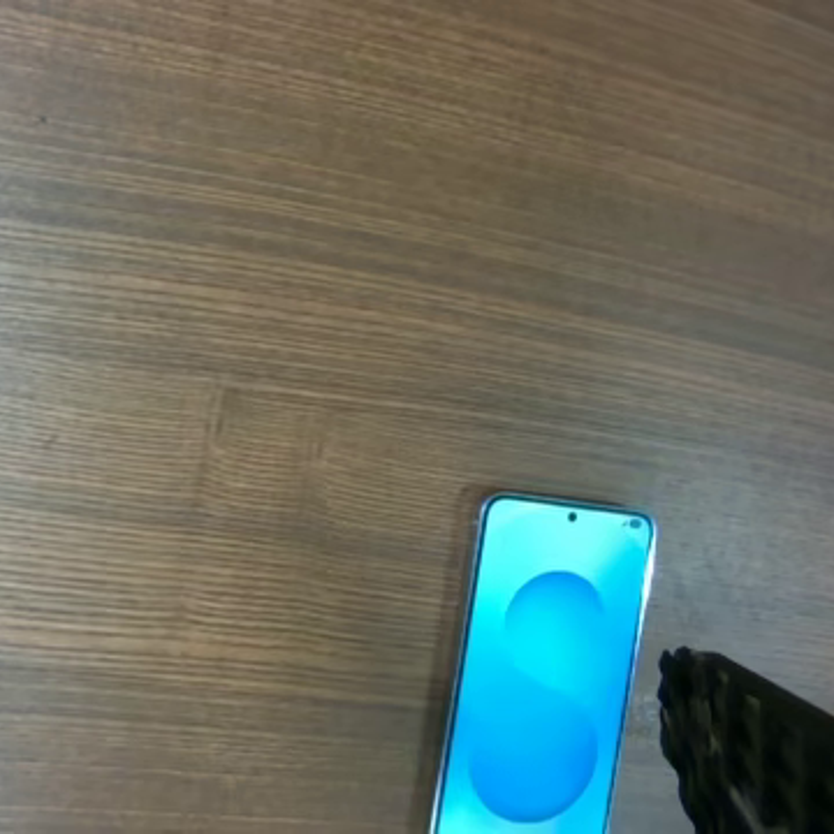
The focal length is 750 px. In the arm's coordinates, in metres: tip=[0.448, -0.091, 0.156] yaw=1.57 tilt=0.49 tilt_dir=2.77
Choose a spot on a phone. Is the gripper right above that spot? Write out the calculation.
Phone: at (564, 554)
Going straight down, the gripper lands at: (232, 515)
Gap right in the image ~ 0.121 m
Gap up in the image ~ -0.015 m
Image right, in the arm's axes = (cos(yaw), sin(yaw)) = (cos(1.57), sin(1.57)) = (0.001, 1.000)
Image up, in the arm's axes = (-sin(yaw), cos(yaw)) = (-1.000, 0.001)
Move = gap right * image right + gap up * image up = 0.121 * (0.001, 1.000) + (-0.015) * (-1.000, 0.001) = (0.015, 0.121) m
Target = tip + move = (0.448, -0.091) + (0.015, 0.121) = (0.463, 0.030) m
Length of the move = sqrt(0.015**2 + 0.121**2) = 0.122 m
Lined up (within 0.02 m)? 0.122 >= 0.02, so no
